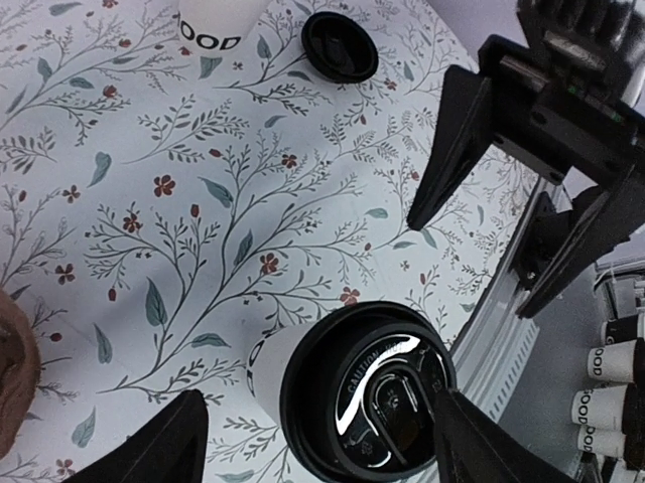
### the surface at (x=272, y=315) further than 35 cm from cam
No

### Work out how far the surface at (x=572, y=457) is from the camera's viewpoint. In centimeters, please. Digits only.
43.1

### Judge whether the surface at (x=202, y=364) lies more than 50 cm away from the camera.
No

